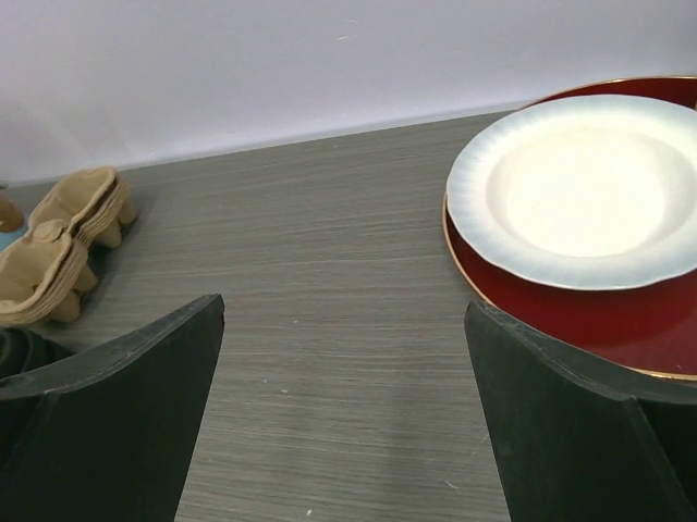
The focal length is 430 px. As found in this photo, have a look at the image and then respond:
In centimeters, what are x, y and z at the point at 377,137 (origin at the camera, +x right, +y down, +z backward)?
(3.2, -14.7, -50.8)

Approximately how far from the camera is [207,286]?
442 millimetres

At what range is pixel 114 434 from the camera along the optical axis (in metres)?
0.08

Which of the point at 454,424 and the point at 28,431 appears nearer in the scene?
the point at 28,431

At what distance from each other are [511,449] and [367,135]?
1.499ft

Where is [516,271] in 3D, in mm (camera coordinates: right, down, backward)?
(114, 7, -292)

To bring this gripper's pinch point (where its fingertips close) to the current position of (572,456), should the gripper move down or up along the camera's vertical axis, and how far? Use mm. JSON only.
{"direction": "down", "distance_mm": 18}

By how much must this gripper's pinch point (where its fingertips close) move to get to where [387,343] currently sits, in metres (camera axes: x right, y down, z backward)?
(0.032, 0.048, -0.189)

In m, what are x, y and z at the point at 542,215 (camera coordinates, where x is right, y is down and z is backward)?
(0.157, -0.036, -0.345)

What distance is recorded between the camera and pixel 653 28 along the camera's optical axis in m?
0.41

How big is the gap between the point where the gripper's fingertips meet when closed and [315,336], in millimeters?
220

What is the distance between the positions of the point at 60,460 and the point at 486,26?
1.640 ft

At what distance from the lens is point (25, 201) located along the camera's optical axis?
708 mm

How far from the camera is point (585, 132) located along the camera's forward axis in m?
0.37

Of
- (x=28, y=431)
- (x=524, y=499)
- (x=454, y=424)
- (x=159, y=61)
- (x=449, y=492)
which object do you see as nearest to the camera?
(x=28, y=431)

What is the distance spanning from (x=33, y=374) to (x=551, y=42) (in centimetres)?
51.4

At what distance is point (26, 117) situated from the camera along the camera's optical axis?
67.9cm

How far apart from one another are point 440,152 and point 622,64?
210 millimetres

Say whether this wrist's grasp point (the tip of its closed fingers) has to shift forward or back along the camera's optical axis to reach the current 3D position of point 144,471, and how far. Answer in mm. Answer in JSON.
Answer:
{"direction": "back", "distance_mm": 55}

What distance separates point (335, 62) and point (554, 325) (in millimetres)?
386

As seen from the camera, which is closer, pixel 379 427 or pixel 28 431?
pixel 28 431

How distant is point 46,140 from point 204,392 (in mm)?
783

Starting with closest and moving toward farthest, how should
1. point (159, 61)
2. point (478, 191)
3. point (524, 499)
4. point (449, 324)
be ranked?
point (524, 499)
point (449, 324)
point (478, 191)
point (159, 61)

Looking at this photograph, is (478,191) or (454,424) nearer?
(454,424)

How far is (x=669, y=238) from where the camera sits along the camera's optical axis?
284 millimetres

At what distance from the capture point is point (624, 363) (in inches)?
10.32

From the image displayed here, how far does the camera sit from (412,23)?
1.482ft
